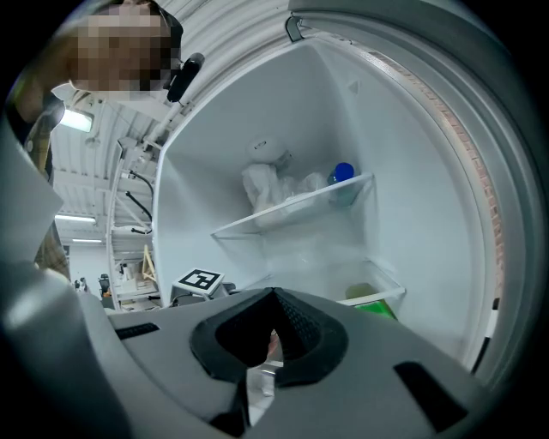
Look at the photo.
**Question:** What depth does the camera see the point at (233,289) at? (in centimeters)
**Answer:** I'd estimate 19.4 centimeters.

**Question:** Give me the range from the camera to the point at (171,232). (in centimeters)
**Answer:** Looks like 24.8 centimeters.

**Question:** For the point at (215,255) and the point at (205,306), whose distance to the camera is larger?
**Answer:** The point at (215,255) sits farther back.

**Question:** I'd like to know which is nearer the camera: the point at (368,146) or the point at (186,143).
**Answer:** The point at (368,146).

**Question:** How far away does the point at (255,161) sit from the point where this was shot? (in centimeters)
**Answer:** Roughly 38.6 centimeters from the viewpoint.

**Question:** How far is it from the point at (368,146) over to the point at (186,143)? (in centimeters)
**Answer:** Looks like 39.6 centimeters.

